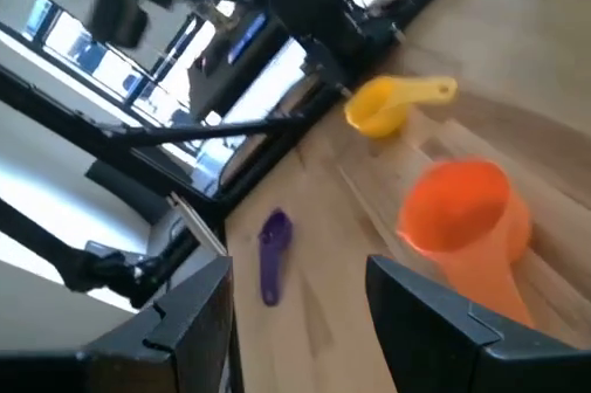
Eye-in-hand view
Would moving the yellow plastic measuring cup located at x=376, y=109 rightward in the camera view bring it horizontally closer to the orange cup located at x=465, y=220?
yes
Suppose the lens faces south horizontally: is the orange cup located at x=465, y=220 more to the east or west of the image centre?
west
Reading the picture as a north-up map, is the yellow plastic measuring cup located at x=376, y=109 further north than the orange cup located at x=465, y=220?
yes
